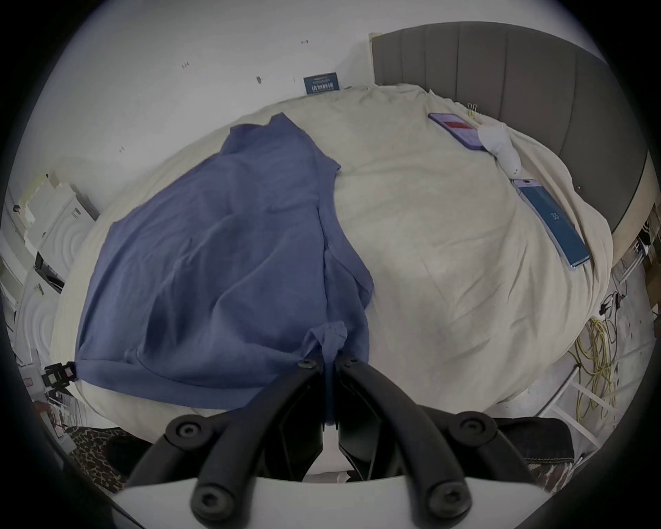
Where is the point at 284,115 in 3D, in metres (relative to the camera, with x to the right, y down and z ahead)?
(-0.099, -0.322, 0.335)

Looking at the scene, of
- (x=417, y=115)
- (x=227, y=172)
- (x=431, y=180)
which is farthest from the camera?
(x=417, y=115)

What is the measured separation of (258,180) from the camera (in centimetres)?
25.1

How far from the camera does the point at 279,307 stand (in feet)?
0.474

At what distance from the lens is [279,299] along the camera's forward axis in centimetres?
14.8

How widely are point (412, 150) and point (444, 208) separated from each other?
0.131 metres

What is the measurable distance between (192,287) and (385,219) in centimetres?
20.1

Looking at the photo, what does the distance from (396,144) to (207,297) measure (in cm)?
32.5

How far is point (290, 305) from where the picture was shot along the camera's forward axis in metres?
0.145

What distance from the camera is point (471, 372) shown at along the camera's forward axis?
9.9 cm

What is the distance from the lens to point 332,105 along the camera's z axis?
45.7cm

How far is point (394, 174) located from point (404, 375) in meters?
0.214

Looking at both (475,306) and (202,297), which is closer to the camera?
(475,306)

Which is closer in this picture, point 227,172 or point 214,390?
point 214,390

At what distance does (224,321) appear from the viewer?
0.445 ft

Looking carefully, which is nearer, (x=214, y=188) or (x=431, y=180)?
(x=431, y=180)

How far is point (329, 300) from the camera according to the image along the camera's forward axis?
14.3cm

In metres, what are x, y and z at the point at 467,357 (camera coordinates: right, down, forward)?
(0.095, 0.064, 0.105)

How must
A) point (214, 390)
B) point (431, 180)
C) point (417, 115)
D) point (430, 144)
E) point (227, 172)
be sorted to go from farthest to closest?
point (417, 115)
point (227, 172)
point (430, 144)
point (431, 180)
point (214, 390)

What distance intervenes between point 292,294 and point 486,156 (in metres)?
0.357

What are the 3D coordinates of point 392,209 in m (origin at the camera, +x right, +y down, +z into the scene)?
(0.062, -0.056, 0.186)

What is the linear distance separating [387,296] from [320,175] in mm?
167

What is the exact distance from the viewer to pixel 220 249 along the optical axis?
17.9cm
